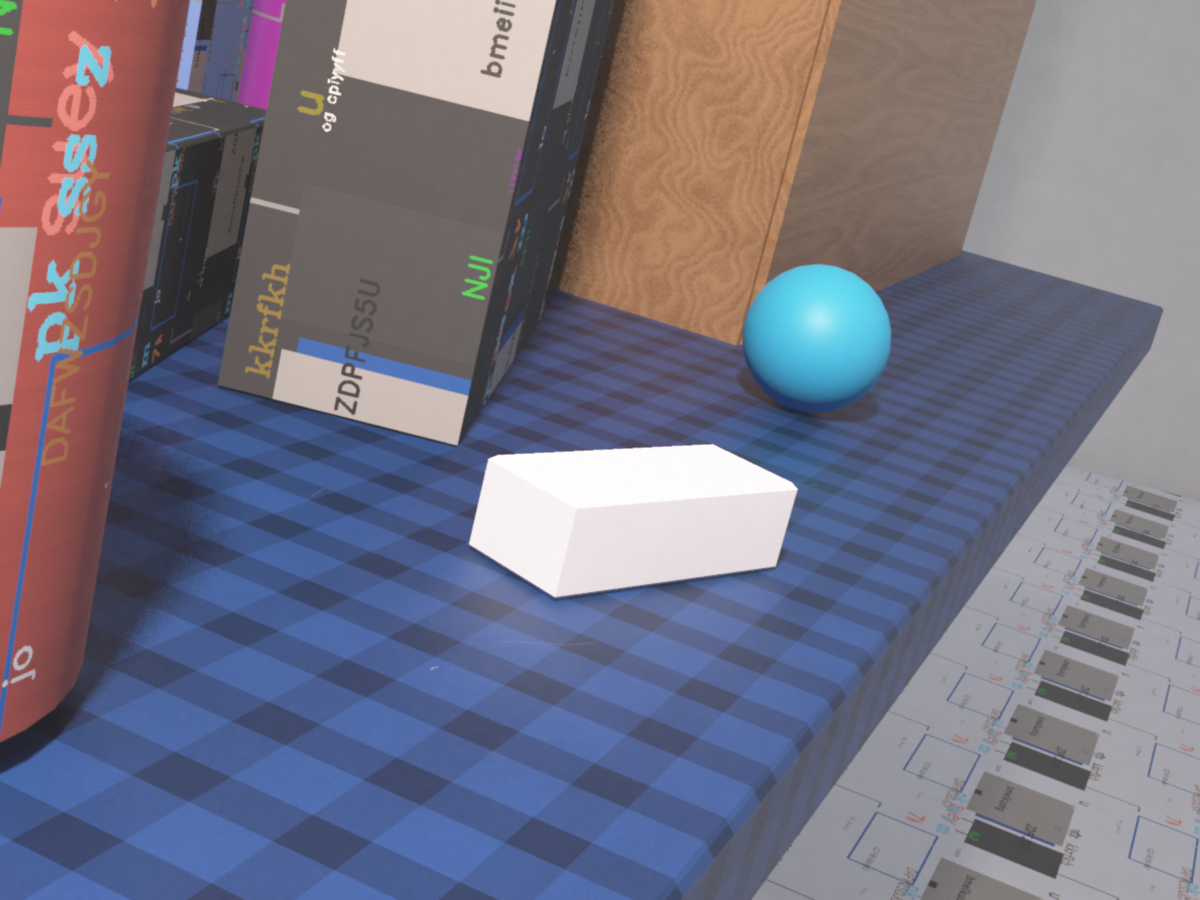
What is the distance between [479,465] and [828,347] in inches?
5.80

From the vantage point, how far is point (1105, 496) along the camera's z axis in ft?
11.118

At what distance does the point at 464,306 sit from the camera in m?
0.382

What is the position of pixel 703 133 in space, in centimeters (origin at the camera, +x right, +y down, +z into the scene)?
(3.7, -11.2, 58.3)

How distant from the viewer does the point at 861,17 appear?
0.597 meters

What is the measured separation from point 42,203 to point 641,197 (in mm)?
426

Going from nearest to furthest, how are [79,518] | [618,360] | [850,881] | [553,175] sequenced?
[79,518] < [553,175] < [618,360] < [850,881]

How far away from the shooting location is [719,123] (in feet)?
1.905

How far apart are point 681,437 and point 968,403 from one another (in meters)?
0.180

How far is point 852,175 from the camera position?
66.9 cm

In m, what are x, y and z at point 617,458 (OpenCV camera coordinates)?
(0.004, 0.002, 0.340)

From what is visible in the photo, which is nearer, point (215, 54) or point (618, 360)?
point (618, 360)

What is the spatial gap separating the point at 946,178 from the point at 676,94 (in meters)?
0.355

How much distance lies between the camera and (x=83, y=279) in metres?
0.191

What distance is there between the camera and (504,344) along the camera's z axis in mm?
446

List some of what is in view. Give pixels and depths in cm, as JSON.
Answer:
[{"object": "ball", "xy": [816, 338], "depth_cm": 48.9}]

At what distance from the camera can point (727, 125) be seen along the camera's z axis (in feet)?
1.902

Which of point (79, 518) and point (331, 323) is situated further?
point (331, 323)
